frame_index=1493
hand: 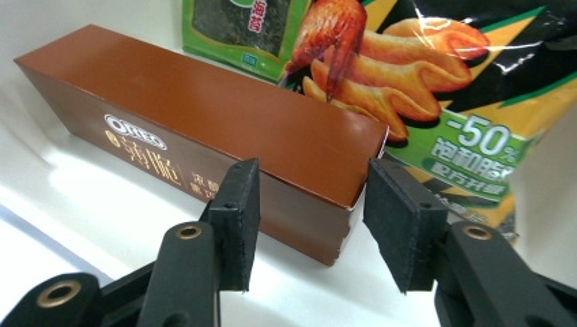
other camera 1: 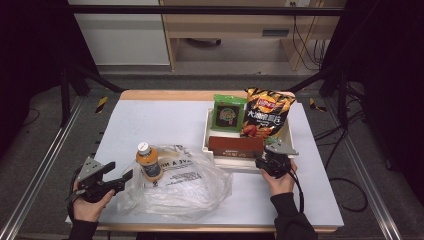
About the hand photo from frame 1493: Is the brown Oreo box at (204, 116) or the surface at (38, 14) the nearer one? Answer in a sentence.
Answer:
That would be the brown Oreo box at (204, 116).
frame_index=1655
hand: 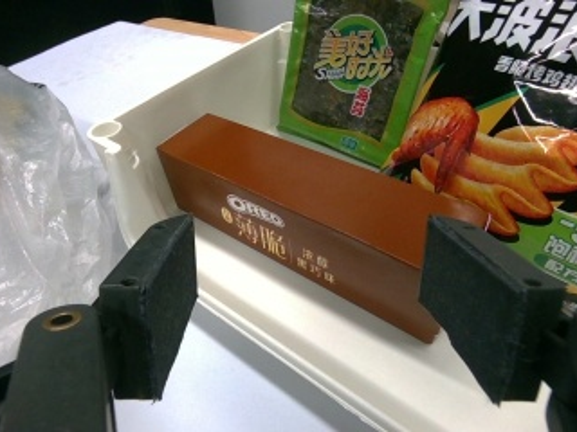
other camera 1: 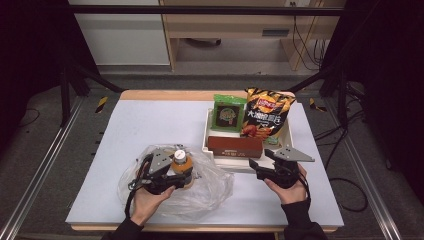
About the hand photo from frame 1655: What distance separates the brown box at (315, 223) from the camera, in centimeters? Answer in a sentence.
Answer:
The depth is 19 cm.
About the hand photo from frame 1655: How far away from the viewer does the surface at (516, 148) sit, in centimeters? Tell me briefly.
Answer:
About 18 cm from the camera.
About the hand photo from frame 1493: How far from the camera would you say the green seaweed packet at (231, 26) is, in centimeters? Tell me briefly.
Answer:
About 22 cm from the camera.
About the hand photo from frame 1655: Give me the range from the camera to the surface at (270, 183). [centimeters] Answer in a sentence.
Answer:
It's 21 cm away.
